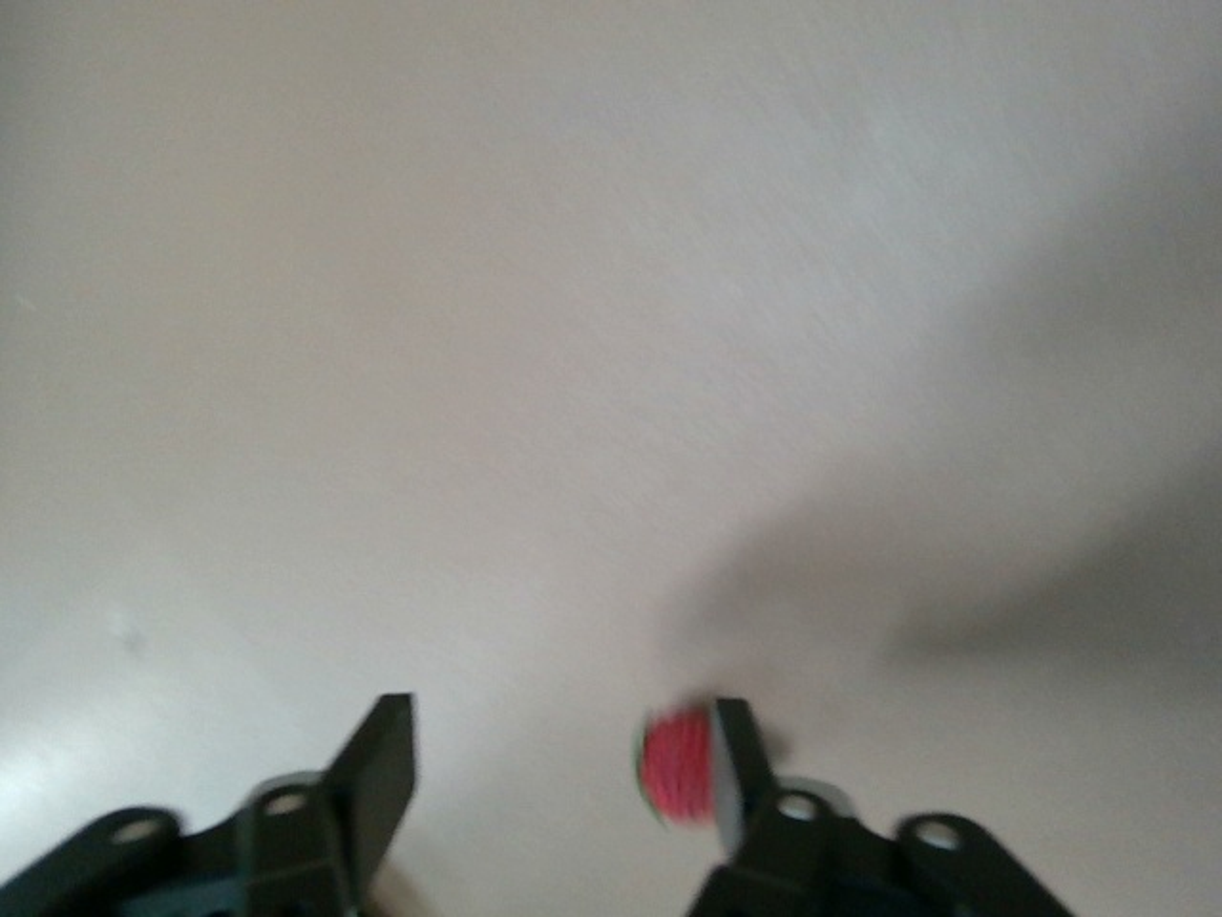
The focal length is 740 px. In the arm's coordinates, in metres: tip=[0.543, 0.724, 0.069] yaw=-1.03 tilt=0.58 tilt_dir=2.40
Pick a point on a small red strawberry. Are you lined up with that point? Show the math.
Small red strawberry: pixel (676, 763)
Spot straight below the gripper: (697, 611)
Error right in the picture ≈ -0.001 m
Error up in the picture ≈ -0.048 m
Picture right, in the arm's axes = (cos(yaw), sin(yaw)) = (cos(-1.03), sin(-1.03)) = (0.515, -0.857)
Picture up, in the arm's axes = (-sin(yaw), cos(yaw)) = (0.857, 0.515)
Move = error right * picture right + error up * picture up = -0.001 * (0.515, -0.857) + (-0.048) * (0.857, 0.515) = (-0.042, -0.024) m
Target = tip + move = (0.543, 0.724) + (-0.042, -0.024) = (0.501, 0.700) m
Length of the move = sqrt((-0.042)^2 + (-0.024)^2) = 0.048 m
Lined up (within 0.02 m)? 0.048 >= 0.02, so no
